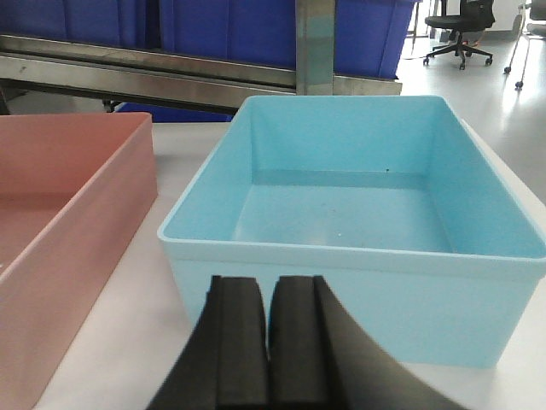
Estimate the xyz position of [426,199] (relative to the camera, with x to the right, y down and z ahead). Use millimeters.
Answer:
(182, 11, 500)

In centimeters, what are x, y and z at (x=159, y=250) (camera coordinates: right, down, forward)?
(-11.6, 6.3, 43.9)

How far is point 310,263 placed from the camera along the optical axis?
272 millimetres

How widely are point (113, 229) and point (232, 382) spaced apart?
0.361 meters

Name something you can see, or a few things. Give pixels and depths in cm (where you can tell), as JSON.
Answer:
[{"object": "office chair", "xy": [461, 35]}, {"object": "pink box", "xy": [69, 196]}, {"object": "light blue box", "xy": [341, 283], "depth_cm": 27.6}]

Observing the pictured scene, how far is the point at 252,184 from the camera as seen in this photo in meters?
0.545

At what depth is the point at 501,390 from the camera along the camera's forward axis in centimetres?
29.1

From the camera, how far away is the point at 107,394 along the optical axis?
0.301 meters

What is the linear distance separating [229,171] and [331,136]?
0.549 ft

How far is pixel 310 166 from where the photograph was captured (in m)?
0.572

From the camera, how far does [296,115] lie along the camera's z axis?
1.774 feet

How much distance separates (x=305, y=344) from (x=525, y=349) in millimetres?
307

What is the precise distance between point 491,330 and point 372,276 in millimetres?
93

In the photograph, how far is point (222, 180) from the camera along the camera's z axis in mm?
420

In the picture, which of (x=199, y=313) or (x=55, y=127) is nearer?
(x=199, y=313)

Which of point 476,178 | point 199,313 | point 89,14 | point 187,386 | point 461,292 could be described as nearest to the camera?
point 187,386

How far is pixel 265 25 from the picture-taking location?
2.519 ft

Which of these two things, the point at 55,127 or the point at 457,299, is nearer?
the point at 457,299
